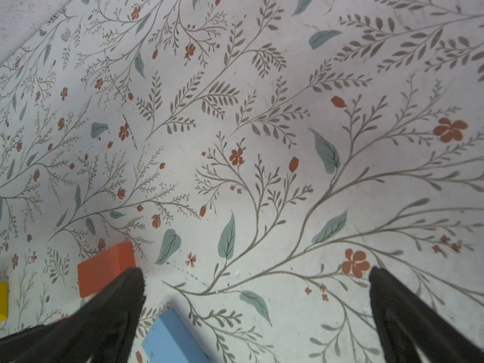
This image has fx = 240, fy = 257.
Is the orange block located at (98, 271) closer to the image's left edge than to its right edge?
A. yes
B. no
A.

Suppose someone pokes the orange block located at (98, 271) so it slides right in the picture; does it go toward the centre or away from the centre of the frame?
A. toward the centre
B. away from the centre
A.

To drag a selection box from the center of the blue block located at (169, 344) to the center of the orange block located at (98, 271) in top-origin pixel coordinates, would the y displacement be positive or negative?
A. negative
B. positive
A.

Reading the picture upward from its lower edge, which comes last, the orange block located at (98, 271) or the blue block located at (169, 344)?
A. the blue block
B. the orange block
B.

